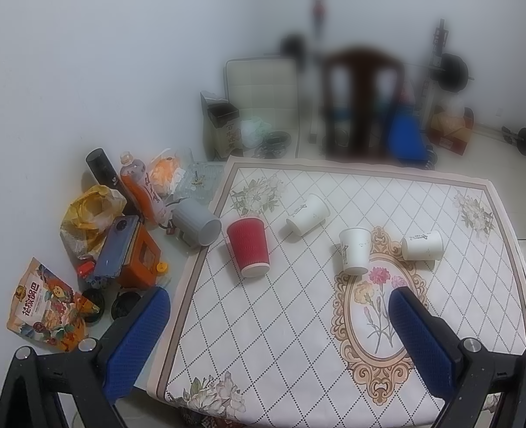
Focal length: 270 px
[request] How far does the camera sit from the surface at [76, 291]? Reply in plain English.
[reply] The camera is 54.8 cm from the surface at [76, 291].
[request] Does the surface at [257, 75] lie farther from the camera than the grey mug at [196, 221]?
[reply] yes
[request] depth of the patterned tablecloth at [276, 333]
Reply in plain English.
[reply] I'd estimate 49.9 cm.
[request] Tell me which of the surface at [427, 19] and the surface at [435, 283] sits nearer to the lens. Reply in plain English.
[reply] the surface at [435, 283]
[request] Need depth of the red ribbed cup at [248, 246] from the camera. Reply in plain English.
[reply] Close to 56.1 cm.
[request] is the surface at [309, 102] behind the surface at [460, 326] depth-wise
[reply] yes
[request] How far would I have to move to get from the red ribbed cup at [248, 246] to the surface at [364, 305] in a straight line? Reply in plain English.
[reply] Roughly 27.7 cm in a straight line.
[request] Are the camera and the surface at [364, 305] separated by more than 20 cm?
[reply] yes
